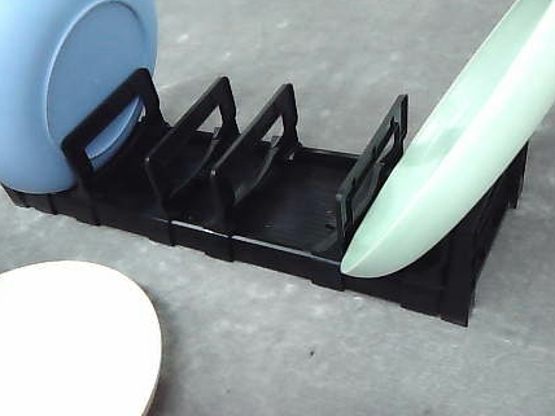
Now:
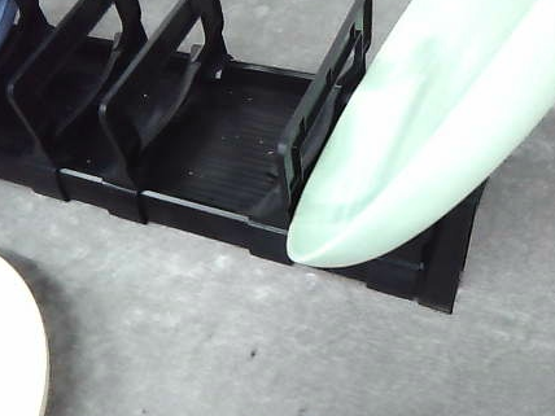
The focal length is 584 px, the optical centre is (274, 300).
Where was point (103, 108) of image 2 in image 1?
[213, 172]
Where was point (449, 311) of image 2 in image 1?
[465, 324]
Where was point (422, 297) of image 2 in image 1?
[443, 314]
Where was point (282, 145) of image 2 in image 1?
[338, 195]
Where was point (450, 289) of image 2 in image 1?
[465, 307]
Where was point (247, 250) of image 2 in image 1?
[309, 280]
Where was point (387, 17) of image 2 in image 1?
[420, 117]
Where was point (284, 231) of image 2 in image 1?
[338, 262]
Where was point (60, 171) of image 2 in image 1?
[171, 222]
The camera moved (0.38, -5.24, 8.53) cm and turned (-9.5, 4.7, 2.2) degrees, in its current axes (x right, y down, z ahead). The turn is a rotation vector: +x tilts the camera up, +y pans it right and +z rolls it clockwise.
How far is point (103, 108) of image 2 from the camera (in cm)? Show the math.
Same point in image 1: (213, 172)
Lens distortion: small
Without the rotation = (213, 172) rotated by (9.5, -4.7, -2.2) degrees = (152, 67)
Shift in x = 152 - 103 = 49 px
Pixels from centre = 152 - 274 = -122 px
Depth = (focal length · move right - pixels from centre · move ahead) / shift = (584 · 0.38 - (-122) · 8.53) / 49 = (221.92 - (-1040.66)) / 49 = 1262.58 / 49 = 25.8 cm
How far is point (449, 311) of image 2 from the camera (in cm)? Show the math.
Same point in image 1: (465, 324)
Lens distortion: small
Without the rotation = (465, 324) rotated by (9.5, -4.7, -2.2) degrees = (413, 221)
Shift in y = 221 - 311 = -90 px
Pixels from centre = 221 - 300 = -79 px
Depth = (focal length · move down - pixels from centre · move ahead) / shift = (584 · (-5.24) - (-79) · 8.53) / (-90) = (-3060.16 - (-673.87)) / (-90) = -2386.29 / (-90) = 26.5 cm
